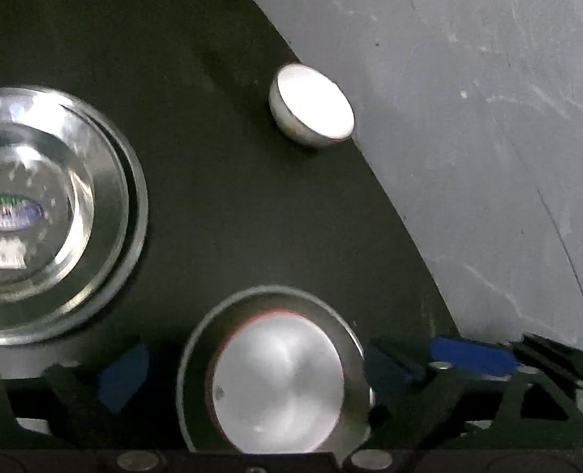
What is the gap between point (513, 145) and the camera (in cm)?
30.7

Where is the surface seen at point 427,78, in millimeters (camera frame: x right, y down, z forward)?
(132, -150, 342)

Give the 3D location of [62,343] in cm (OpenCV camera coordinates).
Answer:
(-13.1, 6.2, 19.7)

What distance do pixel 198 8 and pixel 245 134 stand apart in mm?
179

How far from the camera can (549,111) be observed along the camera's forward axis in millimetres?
272

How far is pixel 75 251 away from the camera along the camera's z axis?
0.690 ft

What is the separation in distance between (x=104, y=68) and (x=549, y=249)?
419 millimetres

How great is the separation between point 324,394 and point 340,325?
0.043 metres

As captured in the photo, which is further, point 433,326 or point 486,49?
point 433,326

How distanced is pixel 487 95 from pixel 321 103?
0.159m

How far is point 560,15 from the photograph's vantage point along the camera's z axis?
23.0cm

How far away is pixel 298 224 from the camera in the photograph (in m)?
0.330

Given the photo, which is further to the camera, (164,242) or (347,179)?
(347,179)

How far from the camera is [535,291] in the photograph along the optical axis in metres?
0.329

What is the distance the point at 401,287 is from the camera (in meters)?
0.371

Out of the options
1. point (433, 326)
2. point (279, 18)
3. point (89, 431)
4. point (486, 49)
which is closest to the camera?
point (89, 431)

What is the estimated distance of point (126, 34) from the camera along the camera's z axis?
311 mm
